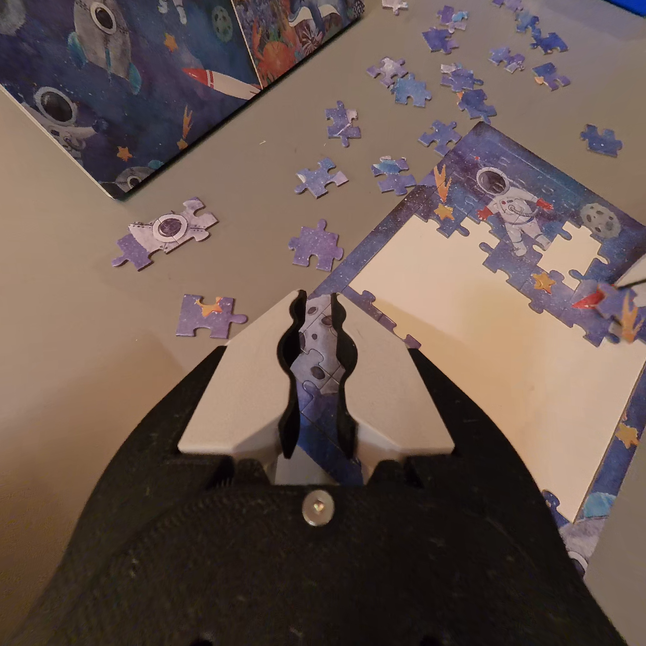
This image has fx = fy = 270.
| the spot at pixel 537,463 z distance from camera | 162 millimeters |
| nearer the camera, the spot at pixel 366,330 or the spot at pixel 280,258 | The spot at pixel 366,330 |
| range to the spot at pixel 639,49 | 291 millimeters |
